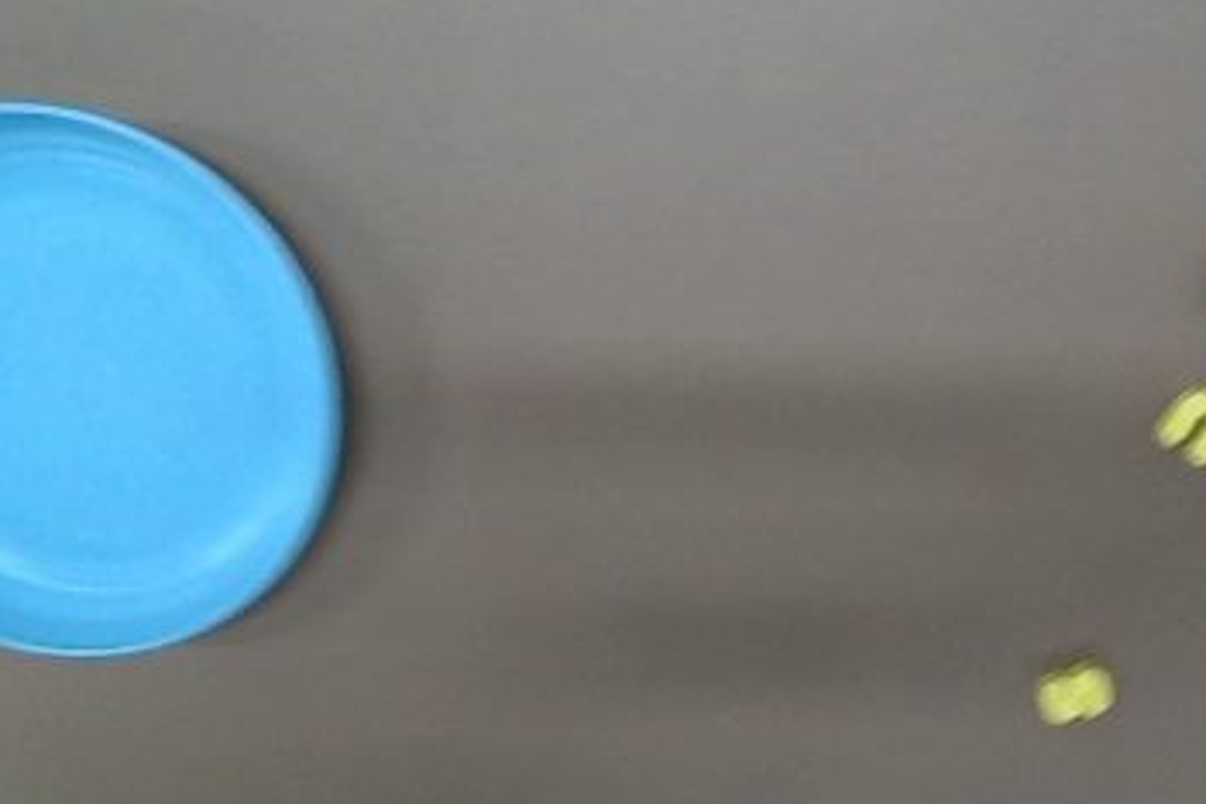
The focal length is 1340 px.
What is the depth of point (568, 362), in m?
0.488
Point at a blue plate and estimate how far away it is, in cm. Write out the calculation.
Location: (46, 383)
Opposite edges: (46, 108), (46, 651)
Span in the image = 651 − 108 = 543 px
True span ≈ 19.4 cm
Distance = focal length × true span ÷ span in the image = 1340 × 19.4 ÷ 543 = 47.9 cm
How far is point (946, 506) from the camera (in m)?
0.509
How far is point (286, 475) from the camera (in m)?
0.481
